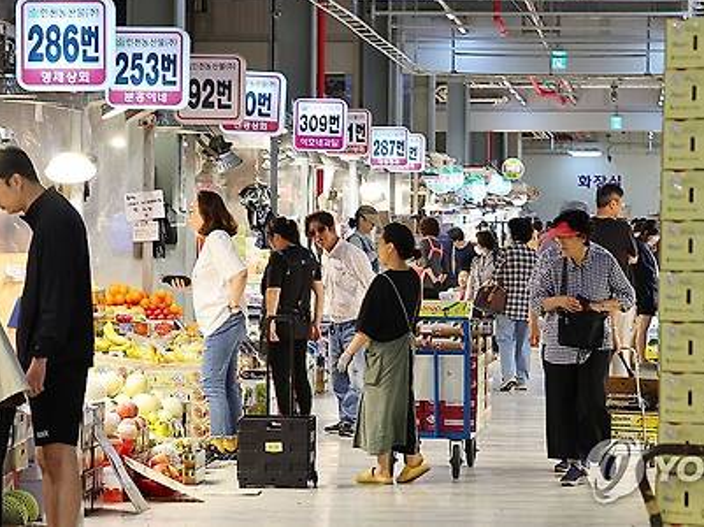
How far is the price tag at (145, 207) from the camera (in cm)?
1651.6
